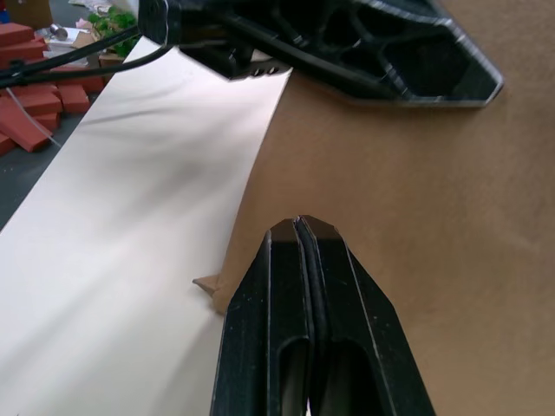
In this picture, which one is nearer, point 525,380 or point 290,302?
point 290,302

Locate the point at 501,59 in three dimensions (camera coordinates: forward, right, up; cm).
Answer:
(8.8, 5.9, 3.8)

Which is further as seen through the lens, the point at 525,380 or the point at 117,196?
the point at 117,196

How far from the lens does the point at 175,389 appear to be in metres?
0.123

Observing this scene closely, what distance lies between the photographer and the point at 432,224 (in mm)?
97

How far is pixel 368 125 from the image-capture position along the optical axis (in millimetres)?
101

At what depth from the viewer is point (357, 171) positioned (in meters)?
0.104

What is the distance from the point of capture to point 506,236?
0.091 metres

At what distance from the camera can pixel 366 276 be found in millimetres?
69

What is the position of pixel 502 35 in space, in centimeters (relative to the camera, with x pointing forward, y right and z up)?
(8.9, 6.0, 4.5)

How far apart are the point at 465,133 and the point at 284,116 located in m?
0.054

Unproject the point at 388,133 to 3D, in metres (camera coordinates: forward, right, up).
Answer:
(0.100, 0.034, 0.021)

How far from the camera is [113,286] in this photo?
15.3 cm

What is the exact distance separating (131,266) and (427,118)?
139 mm

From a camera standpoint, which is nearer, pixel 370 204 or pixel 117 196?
pixel 370 204

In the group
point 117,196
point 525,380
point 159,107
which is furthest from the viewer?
point 159,107

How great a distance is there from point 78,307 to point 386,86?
145 mm

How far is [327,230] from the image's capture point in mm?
79

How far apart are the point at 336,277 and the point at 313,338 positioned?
1.3cm

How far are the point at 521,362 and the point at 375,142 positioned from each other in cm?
7.1

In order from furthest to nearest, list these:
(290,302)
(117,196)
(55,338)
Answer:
(117,196) → (55,338) → (290,302)

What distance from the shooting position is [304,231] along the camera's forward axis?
0.079m
